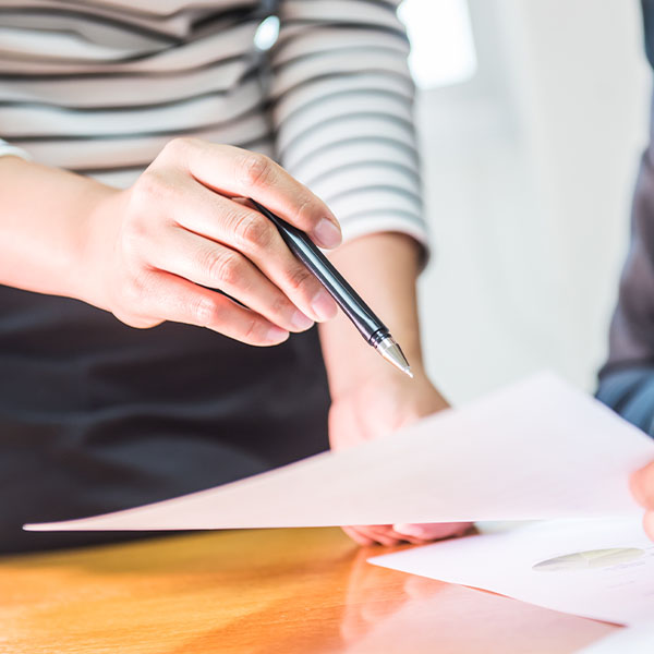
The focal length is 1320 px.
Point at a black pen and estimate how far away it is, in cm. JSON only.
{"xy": [339, 290], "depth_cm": 62.3}
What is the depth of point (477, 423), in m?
0.548
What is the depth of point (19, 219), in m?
0.697
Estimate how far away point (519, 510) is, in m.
0.609
